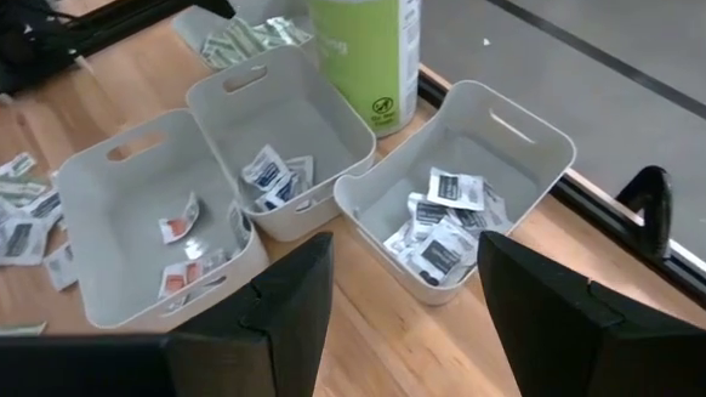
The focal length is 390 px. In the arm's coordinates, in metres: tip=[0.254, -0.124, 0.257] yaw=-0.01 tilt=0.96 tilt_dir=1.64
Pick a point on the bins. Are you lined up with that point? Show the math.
Bins: at (434, 233)
Where the gripper would land if lowered vertically: (422, 379)
Gap right in the image ≈ 0.020 m
Gap up in the image ≈ 0.122 m
Image right, in the arm's axes = (cos(yaw), sin(yaw)) = (cos(-0.01), sin(-0.01)) = (1.000, -0.010)
Image up, in the arm's axes = (-sin(yaw), cos(yaw)) = (0.010, 1.000)
Move = gap right × image right + gap up × image up = 0.020 × (1.000, -0.010) + 0.122 × (0.010, 1.000) = (0.021, 0.122) m
Target = tip + move = (0.254, -0.124) + (0.021, 0.122) = (0.275, -0.002) m
Distance to move = √(0.021² + 0.122²) = 0.124 m
Lined up (within 0.02 m)? 0.124 ≥ 0.02, so no
